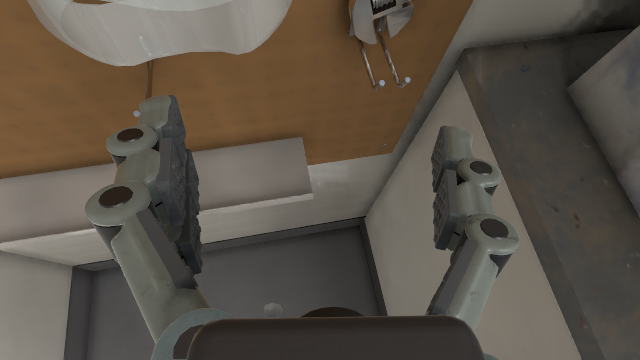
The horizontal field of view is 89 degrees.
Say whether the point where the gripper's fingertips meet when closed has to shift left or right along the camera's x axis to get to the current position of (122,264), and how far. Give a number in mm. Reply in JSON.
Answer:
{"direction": "left", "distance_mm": 44}

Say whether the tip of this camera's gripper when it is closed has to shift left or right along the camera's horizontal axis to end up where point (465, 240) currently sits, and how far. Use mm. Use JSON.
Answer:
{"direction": "right", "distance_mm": 47}

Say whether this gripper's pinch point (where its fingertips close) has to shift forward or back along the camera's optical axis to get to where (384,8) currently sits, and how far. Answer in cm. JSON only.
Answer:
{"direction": "forward", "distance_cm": 12.7}

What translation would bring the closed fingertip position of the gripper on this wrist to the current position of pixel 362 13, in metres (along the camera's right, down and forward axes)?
(0.038, -0.122, 0.125)

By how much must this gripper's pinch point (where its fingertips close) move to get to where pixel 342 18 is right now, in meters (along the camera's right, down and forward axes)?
(0.024, -0.134, 0.157)

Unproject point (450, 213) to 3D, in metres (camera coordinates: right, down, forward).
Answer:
(0.041, 0.010, 0.102)

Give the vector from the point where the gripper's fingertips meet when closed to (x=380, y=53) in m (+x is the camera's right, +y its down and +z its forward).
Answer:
(0.068, -0.122, 0.210)

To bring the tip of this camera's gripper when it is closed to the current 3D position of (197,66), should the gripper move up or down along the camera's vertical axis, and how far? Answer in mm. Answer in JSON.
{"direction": "up", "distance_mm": 97}

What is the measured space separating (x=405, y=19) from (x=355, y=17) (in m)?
0.047

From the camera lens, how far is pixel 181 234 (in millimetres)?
109

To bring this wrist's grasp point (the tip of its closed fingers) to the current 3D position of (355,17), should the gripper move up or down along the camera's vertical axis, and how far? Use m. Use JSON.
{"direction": "up", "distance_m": 0.120}

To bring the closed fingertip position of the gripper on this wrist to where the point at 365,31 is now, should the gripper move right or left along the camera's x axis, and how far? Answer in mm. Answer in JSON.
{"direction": "right", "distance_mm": 43}

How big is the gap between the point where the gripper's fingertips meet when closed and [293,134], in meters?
0.338

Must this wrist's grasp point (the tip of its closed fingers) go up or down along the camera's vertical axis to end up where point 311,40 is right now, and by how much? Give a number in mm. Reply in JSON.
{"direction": "up", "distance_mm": 121}

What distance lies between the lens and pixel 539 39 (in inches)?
16.53

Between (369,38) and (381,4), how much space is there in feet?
0.111

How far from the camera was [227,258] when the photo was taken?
1123mm

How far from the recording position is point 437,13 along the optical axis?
0.318 meters

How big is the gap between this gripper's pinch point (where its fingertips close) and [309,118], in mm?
309
